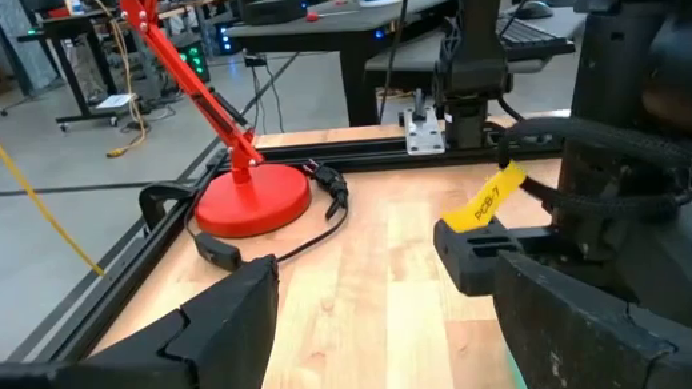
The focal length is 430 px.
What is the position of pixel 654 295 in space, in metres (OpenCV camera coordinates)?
(0.124, 0.040, 0.173)

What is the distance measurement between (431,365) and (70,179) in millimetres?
3362

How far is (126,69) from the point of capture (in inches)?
167.42

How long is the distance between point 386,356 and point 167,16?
503.2 centimetres

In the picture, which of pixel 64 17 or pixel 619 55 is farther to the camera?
pixel 64 17

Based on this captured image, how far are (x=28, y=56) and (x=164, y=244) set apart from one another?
20.340ft

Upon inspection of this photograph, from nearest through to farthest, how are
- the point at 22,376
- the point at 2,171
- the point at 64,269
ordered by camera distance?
the point at 22,376 < the point at 64,269 < the point at 2,171

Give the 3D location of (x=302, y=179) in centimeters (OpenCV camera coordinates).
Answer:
(-5.6, -2.0, 55.1)

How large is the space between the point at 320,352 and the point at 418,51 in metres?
0.740

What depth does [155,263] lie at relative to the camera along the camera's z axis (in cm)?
46.6

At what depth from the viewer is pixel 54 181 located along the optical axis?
2984mm

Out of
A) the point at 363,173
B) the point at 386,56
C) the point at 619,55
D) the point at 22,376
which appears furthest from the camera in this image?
the point at 386,56

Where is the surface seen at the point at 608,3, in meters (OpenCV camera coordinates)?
(0.111, -0.081, 0.181)

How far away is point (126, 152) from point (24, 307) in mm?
1760

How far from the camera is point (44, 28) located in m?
3.530

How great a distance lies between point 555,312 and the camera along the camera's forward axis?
0.080 meters

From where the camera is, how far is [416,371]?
1.017ft

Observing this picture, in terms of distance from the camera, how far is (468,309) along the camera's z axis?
1.159ft

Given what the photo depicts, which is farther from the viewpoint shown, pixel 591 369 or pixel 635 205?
pixel 635 205

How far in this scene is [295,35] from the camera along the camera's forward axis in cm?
98.7

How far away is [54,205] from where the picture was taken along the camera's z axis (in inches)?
104.45

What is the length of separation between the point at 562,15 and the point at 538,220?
826mm

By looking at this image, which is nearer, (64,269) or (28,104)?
(64,269)
